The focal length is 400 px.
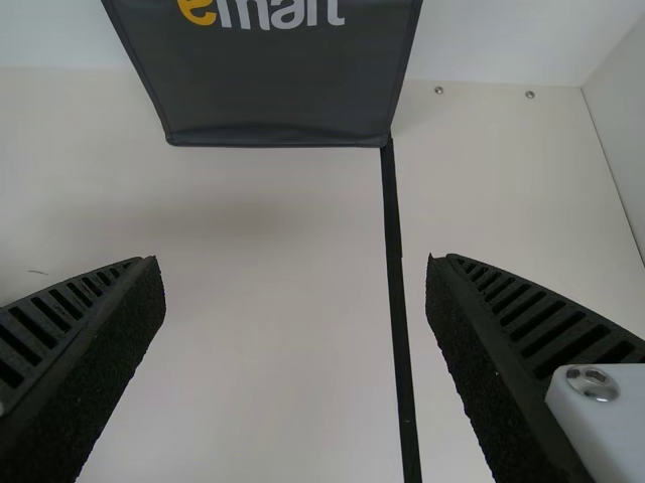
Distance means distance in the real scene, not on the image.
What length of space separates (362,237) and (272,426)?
9.04 inches

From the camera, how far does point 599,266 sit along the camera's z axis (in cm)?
48.1

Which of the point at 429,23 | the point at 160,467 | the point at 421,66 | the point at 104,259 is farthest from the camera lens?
the point at 421,66

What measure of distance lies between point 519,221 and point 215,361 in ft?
1.322

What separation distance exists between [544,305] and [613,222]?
53.8 centimetres

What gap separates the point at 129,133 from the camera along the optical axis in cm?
53.3

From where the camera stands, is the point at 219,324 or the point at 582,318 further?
the point at 219,324

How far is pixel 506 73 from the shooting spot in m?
0.591

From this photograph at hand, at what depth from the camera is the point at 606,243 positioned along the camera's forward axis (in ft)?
1.626

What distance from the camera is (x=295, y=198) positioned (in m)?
0.500

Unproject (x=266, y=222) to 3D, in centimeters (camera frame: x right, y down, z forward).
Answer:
(-6.9, -2.2, 48.3)

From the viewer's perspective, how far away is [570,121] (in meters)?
0.580

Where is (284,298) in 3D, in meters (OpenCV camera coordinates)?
(-0.043, 0.064, 0.444)

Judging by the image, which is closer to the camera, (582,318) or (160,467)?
(582,318)

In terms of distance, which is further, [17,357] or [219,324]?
[219,324]

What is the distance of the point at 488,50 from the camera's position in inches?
21.83

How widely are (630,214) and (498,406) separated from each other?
57.7cm

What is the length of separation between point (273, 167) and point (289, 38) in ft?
0.577

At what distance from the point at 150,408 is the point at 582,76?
0.729 meters

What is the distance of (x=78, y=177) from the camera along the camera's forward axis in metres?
0.500

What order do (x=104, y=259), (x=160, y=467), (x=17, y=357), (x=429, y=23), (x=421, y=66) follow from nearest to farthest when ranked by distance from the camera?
(x=17, y=357)
(x=160, y=467)
(x=104, y=259)
(x=429, y=23)
(x=421, y=66)

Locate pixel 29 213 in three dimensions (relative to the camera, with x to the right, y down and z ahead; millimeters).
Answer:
(-356, -33, 475)

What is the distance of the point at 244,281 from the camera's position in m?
0.450
